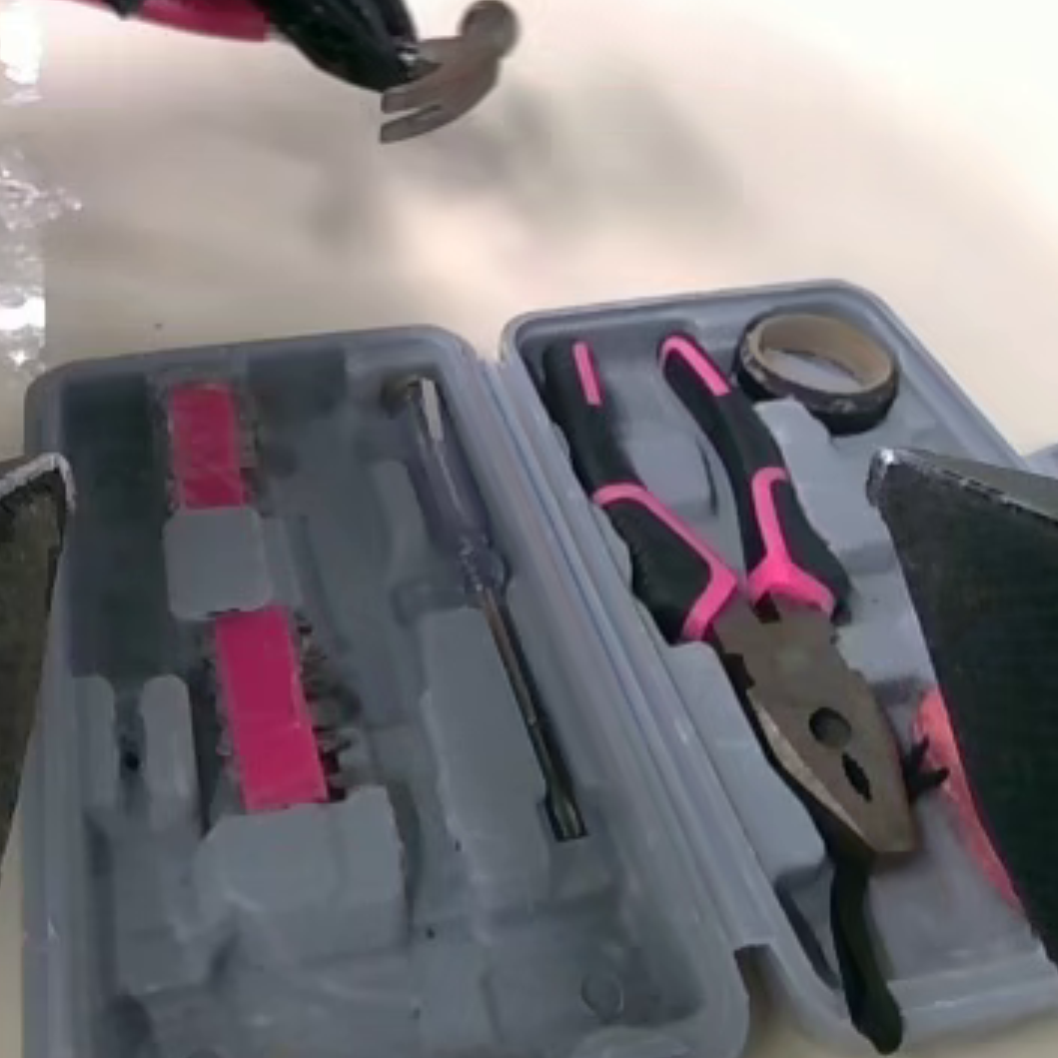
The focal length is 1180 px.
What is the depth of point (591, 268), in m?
0.38
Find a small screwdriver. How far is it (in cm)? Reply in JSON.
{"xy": [409, 397], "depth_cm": 31.4}
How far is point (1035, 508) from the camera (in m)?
0.08
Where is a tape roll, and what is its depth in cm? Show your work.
Location: (822, 361)
Opposite edges: (745, 335), (893, 400)
Size in the image = √((893 - 745)² + (400 - 335)²) = 162 px
Physical size ≈ 4.2 cm
Depth = focal length × physical size / size in the image = 1180 × 4.2 / 162 = 30.6 cm
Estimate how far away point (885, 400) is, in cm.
31.0
